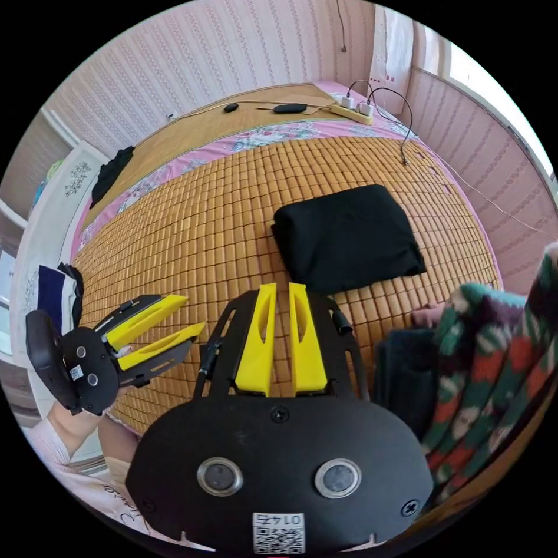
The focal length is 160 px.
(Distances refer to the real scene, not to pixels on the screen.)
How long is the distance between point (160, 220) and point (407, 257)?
0.644 meters

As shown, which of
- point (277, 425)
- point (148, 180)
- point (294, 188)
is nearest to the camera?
point (277, 425)

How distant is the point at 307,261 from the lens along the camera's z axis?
0.906ft

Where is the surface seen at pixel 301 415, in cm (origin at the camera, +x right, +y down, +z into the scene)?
(0.7, 4.3, 4.2)

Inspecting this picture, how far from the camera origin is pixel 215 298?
0.313 meters

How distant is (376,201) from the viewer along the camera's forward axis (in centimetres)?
28.6

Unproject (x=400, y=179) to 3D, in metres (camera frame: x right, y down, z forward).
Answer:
(0.327, -0.273, 0.330)

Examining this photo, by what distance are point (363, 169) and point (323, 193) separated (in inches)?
6.12

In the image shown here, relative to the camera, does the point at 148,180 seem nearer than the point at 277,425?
No

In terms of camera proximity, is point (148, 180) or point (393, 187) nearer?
point (393, 187)

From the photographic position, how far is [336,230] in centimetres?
28.2

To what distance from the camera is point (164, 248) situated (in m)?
0.379

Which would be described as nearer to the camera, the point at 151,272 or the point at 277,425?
the point at 277,425

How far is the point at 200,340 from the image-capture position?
0.292 metres

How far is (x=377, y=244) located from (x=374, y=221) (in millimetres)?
49

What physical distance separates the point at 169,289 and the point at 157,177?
1.830 feet

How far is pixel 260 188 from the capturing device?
376mm

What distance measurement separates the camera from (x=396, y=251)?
0.259 m

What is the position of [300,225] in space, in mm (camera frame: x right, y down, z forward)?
(39, -95, 288)

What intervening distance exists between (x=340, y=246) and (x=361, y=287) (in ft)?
0.268

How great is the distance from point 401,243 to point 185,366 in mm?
494

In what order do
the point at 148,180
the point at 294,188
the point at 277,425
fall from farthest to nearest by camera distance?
1. the point at 148,180
2. the point at 294,188
3. the point at 277,425

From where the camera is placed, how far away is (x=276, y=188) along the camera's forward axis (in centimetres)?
36.9
